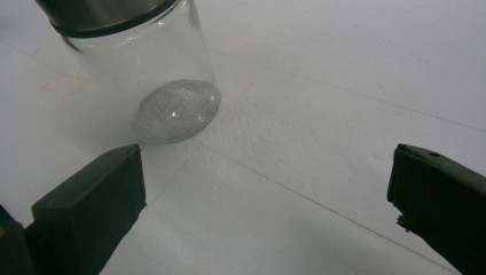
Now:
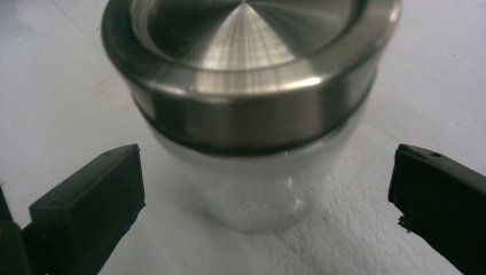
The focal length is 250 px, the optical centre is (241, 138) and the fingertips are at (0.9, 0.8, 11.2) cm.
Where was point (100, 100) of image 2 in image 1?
[48, 95]
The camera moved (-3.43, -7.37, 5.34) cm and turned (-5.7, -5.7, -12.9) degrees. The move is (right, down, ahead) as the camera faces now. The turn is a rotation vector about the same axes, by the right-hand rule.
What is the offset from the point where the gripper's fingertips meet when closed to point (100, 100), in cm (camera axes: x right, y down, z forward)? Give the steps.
Match in image 1: (48, 95)
Lens distortion: small
Without the rotation = (48, 95) rotated by (5.7, 5.7, 12.9) degrees = (96, 35)
Parallax in y = 35 - 100 = -65 px
Pixels from centre = 35 - 138 = -103 px
Depth = (focal length * move down - pixels from centre * move ahead) / parallax = (250 * (-7.37) - (-103) * 5.34) / (-65) = (-1842.5 - (-550.02)) / (-65) = -1292.48 / (-65) = 19.9 cm
Right of the camera = (x - centre x) * depth / focal length = (100 - 241) * 19.9 / 250 = -11.2 cm
Down from the camera = (y - centre y) * depth / focal length = (100 - 138) * 19.9 / 250 = -3.0 cm
From the fingertips = (right, down, depth) - fingertips = (-11.2, -3.0, 19.9) - (0.9, 0.8, 11.2) = (-12.1, -3.8, 8.7) cm
Would the fingertips close on that exact spot? no
